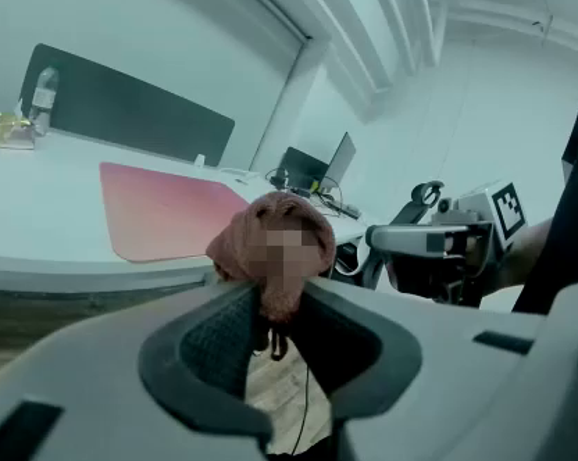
real distance the surface at (442, 300) to the crumpled reddish-brown cloth at (246, 242) = 243 millimetres
the surface at (102, 150) distance from lens = 478 millimetres
camera range to the crumpled reddish-brown cloth at (246, 242) = 106 millimetres
the surface at (442, 300) or the surface at (338, 164) farther away = the surface at (338, 164)
farther from camera (the surface at (341, 42) vs the surface at (386, 104)) = the surface at (386, 104)
3D dist the surface at (341, 42) to the surface at (338, 164) = 902 millimetres
nearer to lens (the surface at (238, 249) / the surface at (354, 224)) = the surface at (238, 249)
Distance (the surface at (386, 104), the surface at (102, 150)) = 2324 millimetres
